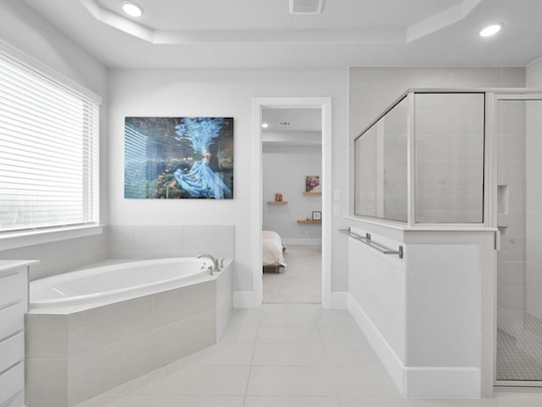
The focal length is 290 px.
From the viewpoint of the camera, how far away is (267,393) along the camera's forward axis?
1679 mm

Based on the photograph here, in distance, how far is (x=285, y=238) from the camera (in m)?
6.90

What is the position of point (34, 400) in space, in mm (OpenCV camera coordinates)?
(-1260, 1050, 1577)

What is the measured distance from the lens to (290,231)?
22.7 ft

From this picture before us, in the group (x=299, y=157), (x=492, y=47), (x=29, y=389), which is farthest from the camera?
(x=299, y=157)

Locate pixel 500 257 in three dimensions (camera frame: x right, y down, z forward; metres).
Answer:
(1.31, 0.31, 1.62)

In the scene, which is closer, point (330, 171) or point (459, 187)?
point (459, 187)

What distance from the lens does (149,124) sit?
3.04 metres

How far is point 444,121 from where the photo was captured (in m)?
1.69

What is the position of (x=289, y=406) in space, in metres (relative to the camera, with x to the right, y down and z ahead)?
(0.10, 1.10, 1.57)

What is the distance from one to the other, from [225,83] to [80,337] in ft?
8.18

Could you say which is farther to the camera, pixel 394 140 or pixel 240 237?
pixel 240 237

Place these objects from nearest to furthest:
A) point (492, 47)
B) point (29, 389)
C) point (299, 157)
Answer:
point (29, 389) < point (492, 47) < point (299, 157)

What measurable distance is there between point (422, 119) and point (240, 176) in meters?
1.83

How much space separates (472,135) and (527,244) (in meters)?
0.71

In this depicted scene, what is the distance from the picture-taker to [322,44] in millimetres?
2526

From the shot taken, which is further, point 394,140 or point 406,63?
point 406,63

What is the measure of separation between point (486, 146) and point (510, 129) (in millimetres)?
182

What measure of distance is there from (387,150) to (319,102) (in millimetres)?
1091

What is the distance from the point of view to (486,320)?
1.60 metres

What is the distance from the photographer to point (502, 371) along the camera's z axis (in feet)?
5.43

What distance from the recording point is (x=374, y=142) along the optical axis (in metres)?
2.47

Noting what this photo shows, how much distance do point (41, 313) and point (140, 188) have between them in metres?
1.65
